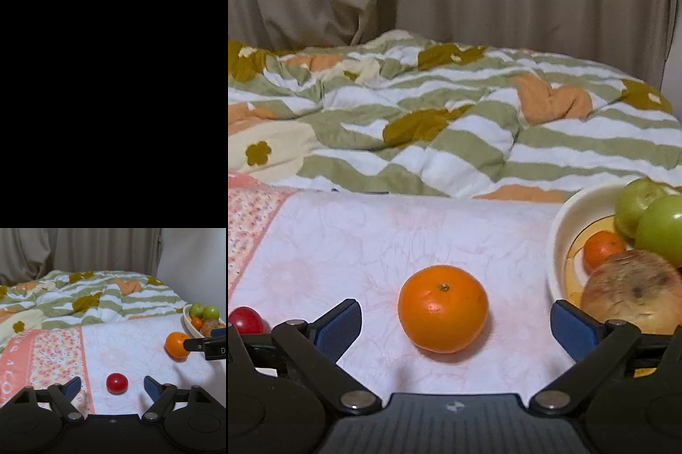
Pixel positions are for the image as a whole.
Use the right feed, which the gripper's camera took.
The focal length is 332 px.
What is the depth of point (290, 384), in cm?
5.7
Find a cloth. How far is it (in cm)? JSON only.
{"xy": [361, 254], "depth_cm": 26.8}
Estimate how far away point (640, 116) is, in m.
0.75
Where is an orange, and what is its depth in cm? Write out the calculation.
Position in the image: (443, 314)
Endpoints: (397, 308), (488, 310)
Size in pixels = sqrt((488 - 397)^2 + (310 - 308)^2) = 91 px
Actual size: about 5.7 cm
Depth = focal length * actual size / size in pixels = 332 * 5.7 / 91 = 20.8 cm
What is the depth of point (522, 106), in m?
0.72
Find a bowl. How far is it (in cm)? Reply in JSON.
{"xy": [561, 236], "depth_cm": 24.3}
